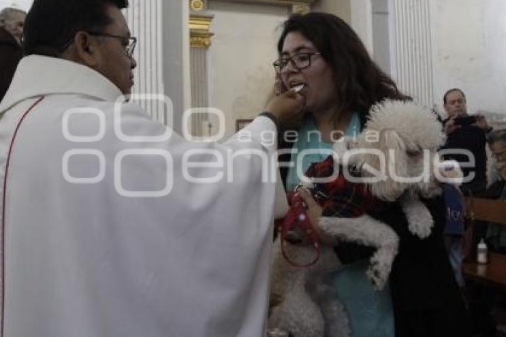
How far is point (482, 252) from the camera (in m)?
4.004
